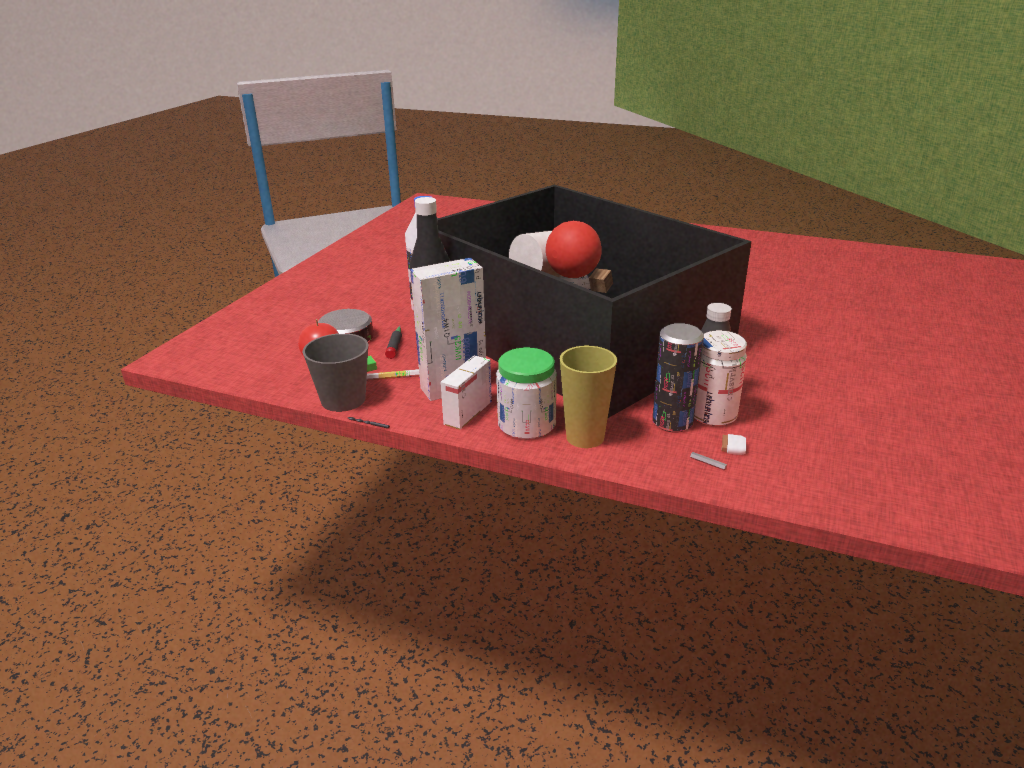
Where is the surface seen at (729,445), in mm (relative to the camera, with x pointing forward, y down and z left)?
(962, 76, -267)

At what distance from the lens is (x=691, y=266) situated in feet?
3.429

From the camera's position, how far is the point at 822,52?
3.955 meters

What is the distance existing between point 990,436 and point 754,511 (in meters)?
0.363

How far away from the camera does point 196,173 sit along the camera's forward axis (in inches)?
175.60

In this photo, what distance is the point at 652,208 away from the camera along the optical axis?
3.795 metres

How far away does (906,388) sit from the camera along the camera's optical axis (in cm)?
109.4

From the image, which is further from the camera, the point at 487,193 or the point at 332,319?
the point at 487,193

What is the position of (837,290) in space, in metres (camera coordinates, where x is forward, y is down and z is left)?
(1.384, -0.165, -0.575)

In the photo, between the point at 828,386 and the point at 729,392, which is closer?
the point at 729,392

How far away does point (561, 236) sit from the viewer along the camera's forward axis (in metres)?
1.125

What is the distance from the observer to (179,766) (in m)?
1.306

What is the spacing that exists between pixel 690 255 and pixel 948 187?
287.6 cm

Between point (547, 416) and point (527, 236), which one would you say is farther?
point (527, 236)

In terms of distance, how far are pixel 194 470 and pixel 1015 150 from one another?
3.271 meters

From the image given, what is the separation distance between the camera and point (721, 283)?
1110 millimetres

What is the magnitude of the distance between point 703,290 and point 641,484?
12.57 inches
